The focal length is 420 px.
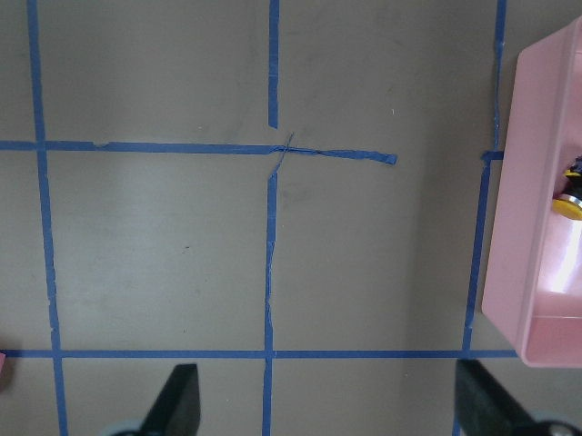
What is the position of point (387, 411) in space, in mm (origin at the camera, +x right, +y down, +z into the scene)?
(116, 234, 512)

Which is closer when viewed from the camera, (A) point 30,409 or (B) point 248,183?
(B) point 248,183

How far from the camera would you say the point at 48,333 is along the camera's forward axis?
47.7 centimetres

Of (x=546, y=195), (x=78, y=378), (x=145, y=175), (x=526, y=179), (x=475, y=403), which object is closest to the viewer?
(x=475, y=403)

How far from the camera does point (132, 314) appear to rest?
0.477 m

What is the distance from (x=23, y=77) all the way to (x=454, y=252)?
1.623 feet

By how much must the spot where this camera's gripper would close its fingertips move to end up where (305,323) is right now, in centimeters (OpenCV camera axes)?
(0.3, 6.3, 32.7)

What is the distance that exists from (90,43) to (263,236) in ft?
0.867

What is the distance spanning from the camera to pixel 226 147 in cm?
44.8

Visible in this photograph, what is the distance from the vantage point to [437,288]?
48.6cm

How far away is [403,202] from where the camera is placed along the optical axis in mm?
466

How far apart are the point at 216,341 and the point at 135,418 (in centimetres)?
13.9

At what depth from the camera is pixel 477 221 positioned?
474 mm

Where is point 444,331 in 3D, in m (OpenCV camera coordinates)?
(0.179, 0.132, 0.496)

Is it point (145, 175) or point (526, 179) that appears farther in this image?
point (145, 175)

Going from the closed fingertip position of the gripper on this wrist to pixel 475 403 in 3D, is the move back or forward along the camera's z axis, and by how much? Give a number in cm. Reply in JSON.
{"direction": "back", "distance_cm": 3.1}

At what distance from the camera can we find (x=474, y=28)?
0.436 m

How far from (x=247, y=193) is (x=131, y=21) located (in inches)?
8.19

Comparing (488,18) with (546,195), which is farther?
(488,18)

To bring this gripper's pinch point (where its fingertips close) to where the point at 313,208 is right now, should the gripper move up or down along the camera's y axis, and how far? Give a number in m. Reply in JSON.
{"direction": "up", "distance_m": 0.070}

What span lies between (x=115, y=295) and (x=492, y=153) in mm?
446

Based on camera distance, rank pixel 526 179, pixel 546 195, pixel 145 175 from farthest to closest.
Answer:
pixel 145 175 → pixel 526 179 → pixel 546 195

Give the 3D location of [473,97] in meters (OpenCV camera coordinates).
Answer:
(0.193, -0.130, 0.449)

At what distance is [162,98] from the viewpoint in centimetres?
43.6

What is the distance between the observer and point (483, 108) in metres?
0.451

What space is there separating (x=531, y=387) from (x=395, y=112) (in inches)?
14.73

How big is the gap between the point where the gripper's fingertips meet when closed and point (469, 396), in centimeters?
5.2
